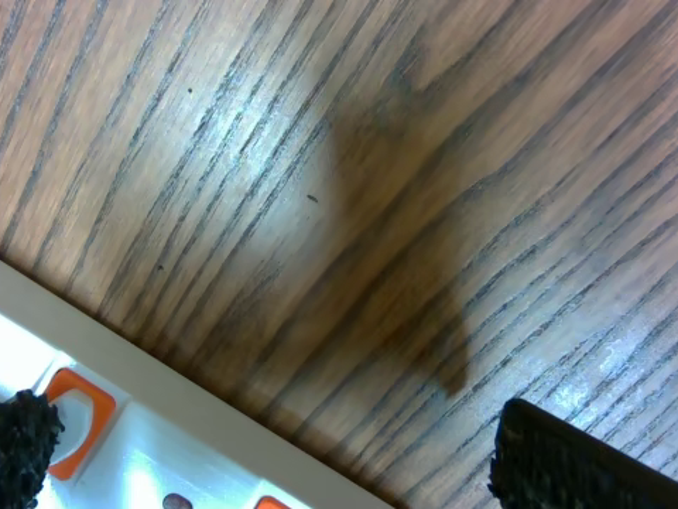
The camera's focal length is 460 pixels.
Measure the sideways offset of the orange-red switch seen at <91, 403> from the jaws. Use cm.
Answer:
left: 4.1
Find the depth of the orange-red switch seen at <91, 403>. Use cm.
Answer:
10.2
